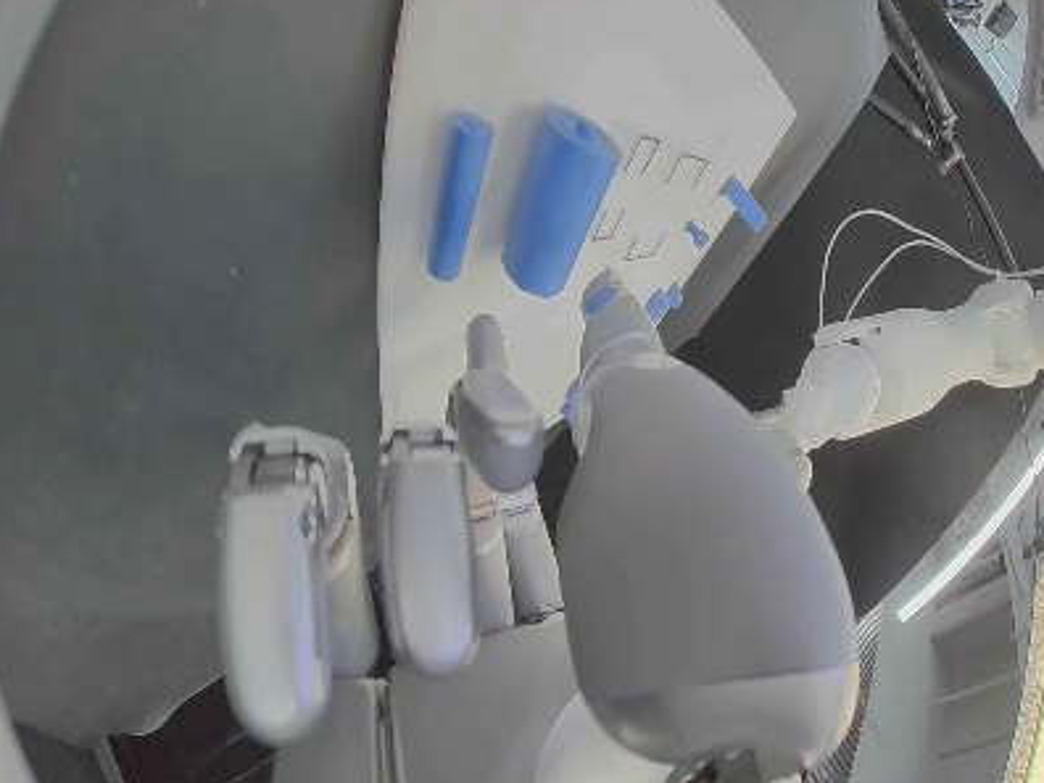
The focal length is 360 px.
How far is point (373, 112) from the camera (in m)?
0.081
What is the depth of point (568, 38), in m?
0.100
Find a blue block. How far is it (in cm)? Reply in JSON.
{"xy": [467, 135], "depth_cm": 9.1}
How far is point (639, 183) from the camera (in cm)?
17.5
